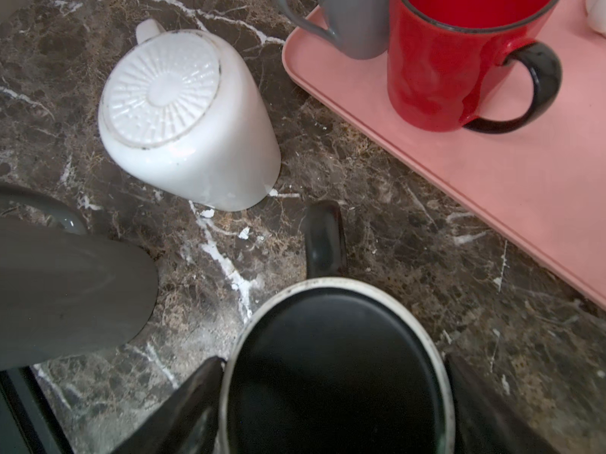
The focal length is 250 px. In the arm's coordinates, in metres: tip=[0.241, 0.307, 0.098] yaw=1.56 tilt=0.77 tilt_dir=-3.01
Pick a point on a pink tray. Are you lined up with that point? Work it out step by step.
Pink tray: pixel (582, 185)
Spot straight below the gripper: (334, 370)
Offset right in the picture: about 0.168 m
Offset up in the picture: about 0.101 m
Picture right, in the arm's axes = (cos(yaw), sin(yaw)) = (cos(1.56), sin(1.56)) = (0.011, 1.000)
Picture up, in the arm's axes = (-sin(yaw), cos(yaw)) = (-1.000, 0.011)
Move = offset right * picture right + offset up * picture up = 0.168 * (0.011, 1.000) + 0.101 * (-1.000, 0.011) = (-0.099, 0.169) m
Target = tip + move = (0.241, 0.307) + (-0.099, 0.169) = (0.142, 0.476) m
Distance to move = sqrt((-0.099)^2 + 0.169^2) = 0.196 m
Lined up (within 0.02 m)? 0.196 >= 0.02, so no
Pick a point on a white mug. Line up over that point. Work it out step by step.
White mug: pixel (186, 131)
Spot straight below the gripper: (334, 370)
Offset right in the picture: about -0.077 m
Offset up in the picture: about 0.101 m
Picture right, in the arm's axes = (cos(yaw), sin(yaw)) = (cos(1.56), sin(1.56)) = (0.011, 1.000)
Picture up, in the arm's axes = (-sin(yaw), cos(yaw)) = (-1.000, 0.011)
Move = offset right * picture right + offset up * picture up = -0.077 * (0.011, 1.000) + 0.101 * (-1.000, 0.011) = (-0.102, -0.076) m
Target = tip + move = (0.241, 0.307) + (-0.102, -0.076) = (0.139, 0.231) m
Distance to move = sqrt((-0.102)^2 + (-0.076)^2) = 0.127 m
Lined up before the move (within 0.02 m)? 0.127 >= 0.02, so no
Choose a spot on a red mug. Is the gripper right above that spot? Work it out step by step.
Red mug: pixel (456, 41)
Spot straight below the gripper: (334, 370)
Offset right in the picture: about 0.061 m
Offset up in the picture: about 0.142 m
Picture right, in the arm's axes = (cos(yaw), sin(yaw)) = (cos(1.56), sin(1.56)) = (0.011, 1.000)
Picture up, in the arm's axes = (-sin(yaw), cos(yaw)) = (-1.000, 0.011)
Move = offset right * picture right + offset up * picture up = 0.061 * (0.011, 1.000) + 0.142 * (-1.000, 0.011) = (-0.141, 0.063) m
Target = tip + move = (0.241, 0.307) + (-0.141, 0.063) = (0.100, 0.370) m
Distance to move = sqrt((-0.141)^2 + 0.063^2) = 0.154 m
Lined up (within 0.02 m)? 0.154 >= 0.02, so no
